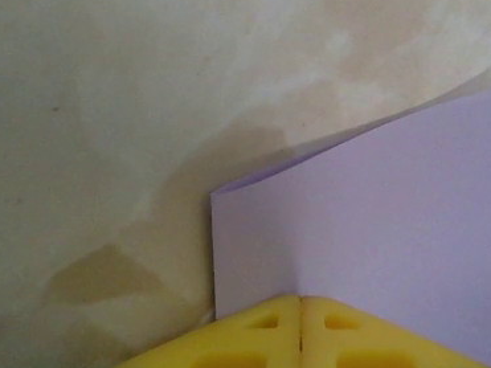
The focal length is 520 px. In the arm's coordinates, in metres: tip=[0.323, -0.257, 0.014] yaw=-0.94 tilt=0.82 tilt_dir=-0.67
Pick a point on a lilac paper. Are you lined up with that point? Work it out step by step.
Lilac paper: pixel (424, 221)
Going straight down, the gripper lands at: (293, 319)
Error right in the picture ~ 0.034 m
Error up in the picture ~ 0.010 m
Picture right, in the arm's axes = (cos(yaw), sin(yaw)) = (cos(-0.94), sin(-0.94)) = (0.590, -0.808)
Picture up, in the arm's axes = (-sin(yaw), cos(yaw)) = (0.808, 0.590)
Move = error right * picture right + error up * picture up = 0.034 * (0.590, -0.808) + 0.010 * (0.808, 0.590) = (0.028, -0.022) m
Target = tip + move = (0.323, -0.257) + (0.028, -0.022) = (0.351, -0.279) m
Length of the move = sqrt(0.028**2 + (-0.022)**2) = 0.036 m
Lined up (within 0.02 m)? 0.036 >= 0.02, so no
